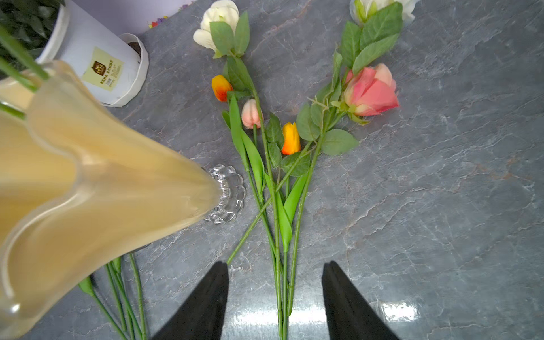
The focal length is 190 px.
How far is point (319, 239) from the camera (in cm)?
26.0
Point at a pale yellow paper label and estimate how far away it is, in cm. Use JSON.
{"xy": [102, 73], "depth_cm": 36.6}
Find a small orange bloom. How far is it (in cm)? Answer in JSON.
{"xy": [221, 86], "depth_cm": 31.8}
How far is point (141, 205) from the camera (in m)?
0.137
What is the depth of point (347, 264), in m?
0.245
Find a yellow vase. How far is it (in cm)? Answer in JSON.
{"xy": [99, 191], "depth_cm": 10.0}
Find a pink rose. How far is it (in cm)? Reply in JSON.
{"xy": [369, 93], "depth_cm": 22.1}
